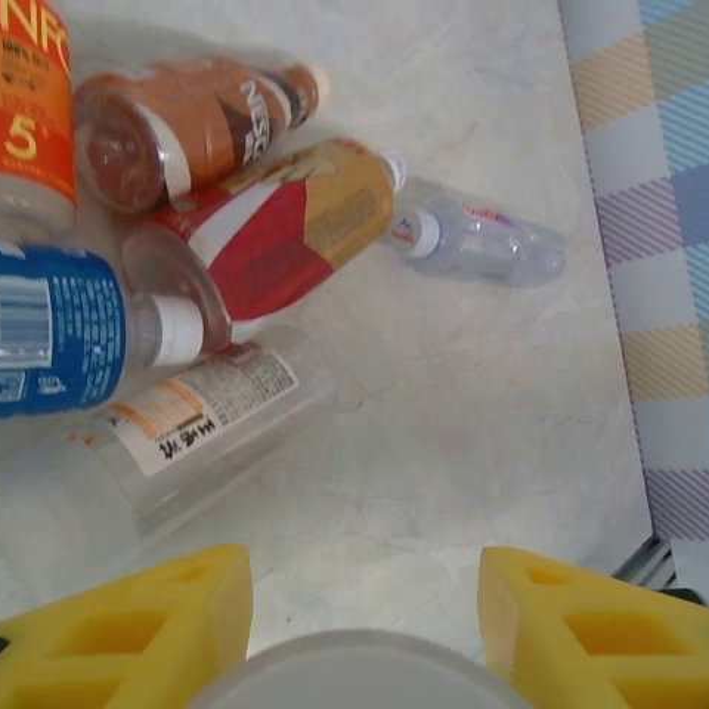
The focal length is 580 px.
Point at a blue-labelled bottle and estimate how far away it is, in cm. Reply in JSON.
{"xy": [11, 328], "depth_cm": 18.4}
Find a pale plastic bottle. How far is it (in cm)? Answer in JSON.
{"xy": [80, 501], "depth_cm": 19.9}
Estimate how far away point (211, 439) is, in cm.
23.7
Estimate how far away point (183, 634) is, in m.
0.064
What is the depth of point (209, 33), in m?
0.330
